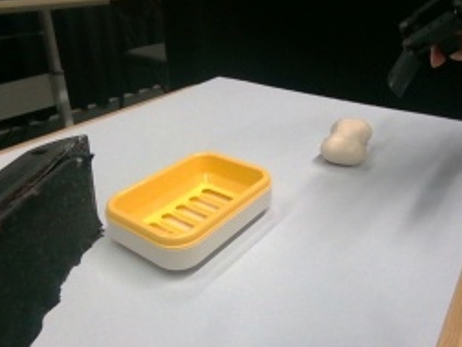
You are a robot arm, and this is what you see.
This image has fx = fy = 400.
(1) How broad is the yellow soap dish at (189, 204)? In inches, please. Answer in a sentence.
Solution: The estimated width of the yellow soap dish at (189, 204) is 5.3 in.
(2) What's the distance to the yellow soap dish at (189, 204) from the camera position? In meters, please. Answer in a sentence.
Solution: The depth of the yellow soap dish at (189, 204) is 0.367 m.
